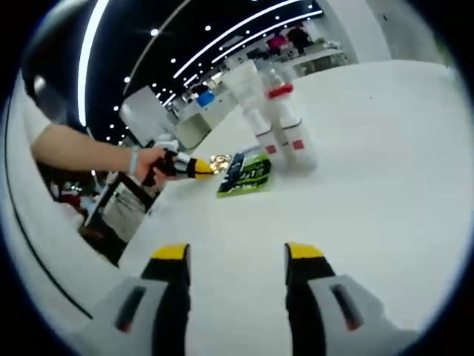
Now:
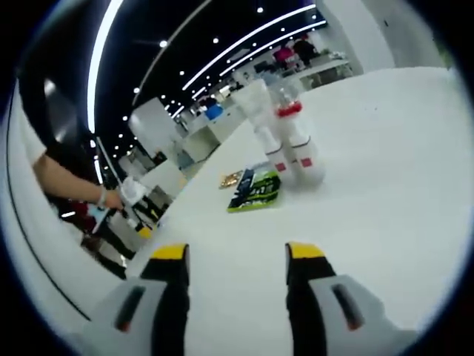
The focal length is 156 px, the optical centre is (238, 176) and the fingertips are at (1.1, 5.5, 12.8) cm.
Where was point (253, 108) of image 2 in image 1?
[243, 90]
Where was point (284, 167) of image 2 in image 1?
[274, 150]
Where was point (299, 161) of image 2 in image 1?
[290, 143]
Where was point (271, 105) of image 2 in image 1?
[261, 88]
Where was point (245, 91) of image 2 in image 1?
[235, 74]
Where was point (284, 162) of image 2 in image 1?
[274, 145]
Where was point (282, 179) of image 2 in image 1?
[273, 163]
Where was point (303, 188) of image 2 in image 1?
[294, 172]
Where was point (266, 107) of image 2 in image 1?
[256, 89]
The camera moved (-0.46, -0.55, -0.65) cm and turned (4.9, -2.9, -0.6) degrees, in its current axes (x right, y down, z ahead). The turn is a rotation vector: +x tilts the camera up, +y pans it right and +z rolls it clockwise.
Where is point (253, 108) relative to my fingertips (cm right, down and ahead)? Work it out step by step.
In image 1: (243, 90)
Lens distortion: too large to triangulate
Depth ≈ 23.0 cm
Right of the camera ≈ 2.4 cm
Down from the camera ≈ -10.8 cm
Offset = (right, down, depth) - fingertips = (2.4, -10.8, 23.0) - (1.1, 5.5, 12.8) = (1.3, -16.3, 10.2) cm
Between the fingers? no
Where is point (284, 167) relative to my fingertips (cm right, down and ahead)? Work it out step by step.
In image 1: (274, 150)
Lens distortion: small
With the camera's turn undone = (274, 150) rotated by (-4.9, 2.9, 0.6) degrees = (282, 164)
Disparity in y = 164 - 167 = -3 px, too small to triangulate
Depth ≈ 23.9 cm
Right of the camera ≈ 7.2 cm
Down from the camera ≈ -1.4 cm
Offset = (right, down, depth) - fingertips = (7.2, -1.4, 23.9) - (1.1, 5.5, 12.8) = (6.1, -6.9, 11.1) cm
Between the fingers? no
